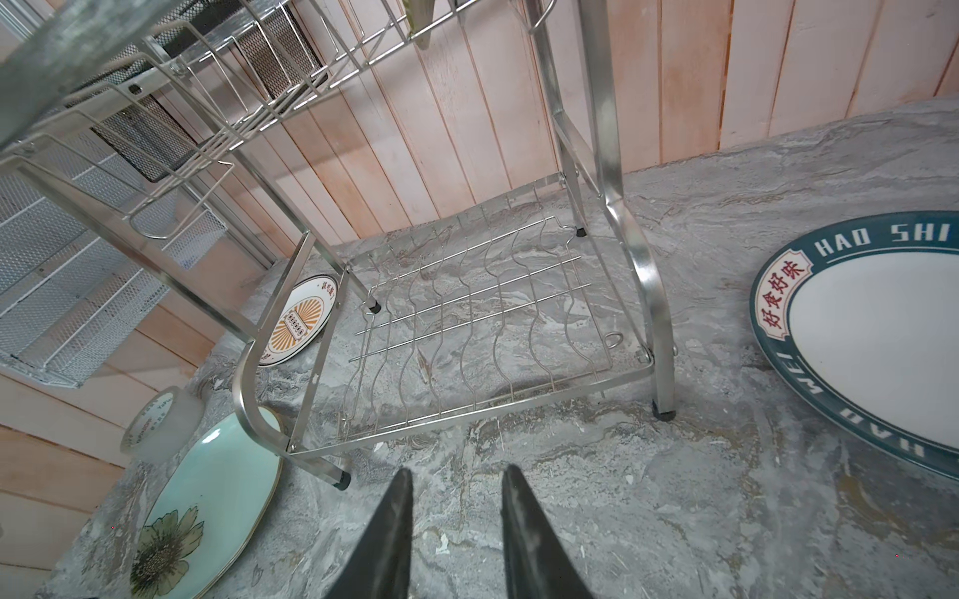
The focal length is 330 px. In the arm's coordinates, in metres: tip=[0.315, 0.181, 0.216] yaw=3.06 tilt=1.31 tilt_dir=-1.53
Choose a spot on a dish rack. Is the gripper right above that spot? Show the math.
Dish rack: at (501, 325)
Going straight down, the gripper lands at: (583, 592)
Error right in the image ≈ -0.030 m
Error up in the image ≈ 0.227 m
Image right, in the arm's axes = (cos(yaw), sin(yaw)) = (cos(3.06), sin(3.06)) = (-0.997, 0.082)
Image up, in the arm's axes = (-sin(yaw), cos(yaw)) = (-0.082, -0.997)
Move = error right · image right + error up · image up = -0.030 · (-0.997, 0.082) + 0.227 · (-0.082, -0.997) = (0.011, -0.229) m
New position = tip + move = (0.315, 0.181) + (0.011, -0.229) = (0.326, -0.048) m
Distance to move = √(0.011² + (-0.229)²) = 0.229 m
Lined up (within 0.02 m)? 0.229 ≥ 0.02, so no
